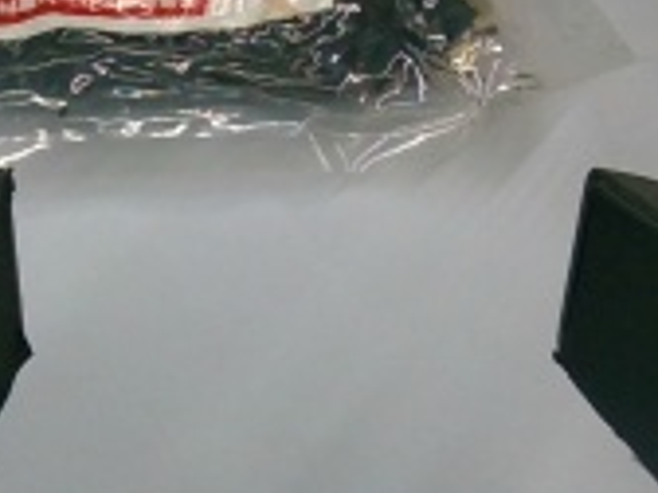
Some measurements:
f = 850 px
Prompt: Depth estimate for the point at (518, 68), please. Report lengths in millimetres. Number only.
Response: 251

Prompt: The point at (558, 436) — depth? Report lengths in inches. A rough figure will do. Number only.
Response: 8

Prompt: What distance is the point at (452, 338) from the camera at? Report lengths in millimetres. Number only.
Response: 214

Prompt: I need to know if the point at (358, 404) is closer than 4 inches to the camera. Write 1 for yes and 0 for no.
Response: 0

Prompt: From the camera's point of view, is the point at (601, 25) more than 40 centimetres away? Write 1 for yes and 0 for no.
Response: 0

